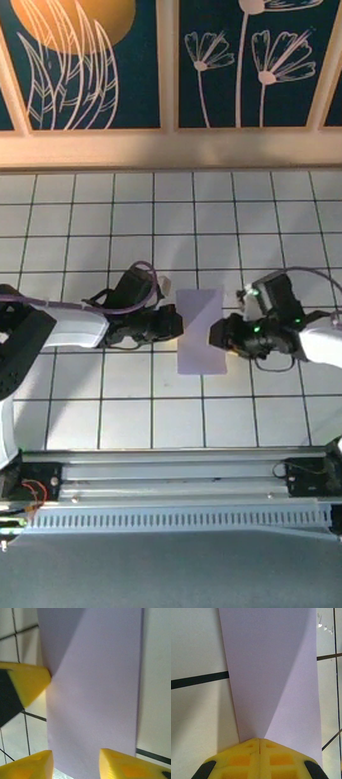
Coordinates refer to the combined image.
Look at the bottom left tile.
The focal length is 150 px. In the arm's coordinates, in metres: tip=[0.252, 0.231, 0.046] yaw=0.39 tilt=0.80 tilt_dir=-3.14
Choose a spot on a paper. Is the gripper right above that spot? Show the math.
Paper: pixel (95, 692)
Going straight down, the gripper lands at: (107, 738)
Gap right in the picture ≈ -0.011 m
Gap up in the picture ≈ 0.036 m
Picture right, in the arm's axes = (cos(yaw), sin(yaw)) = (cos(0.39), sin(0.39)) = (0.925, 0.380)
Picture up, in the arm's axes = (-sin(yaw), cos(yaw)) = (-0.380, 0.925)
Move = gap right × picture right + gap up × picture up = -0.011 × (0.925, 0.380) + 0.036 × (-0.380, 0.925) = (-0.024, 0.029) m
Target = tip + move = (0.252, 0.231) + (-0.024, 0.029) = (0.228, 0.260) m
Distance to move = √((-0.024)² + 0.029²) = 0.038 m
Lined up (within 0.02 m)? 0.038 ≥ 0.02, so no
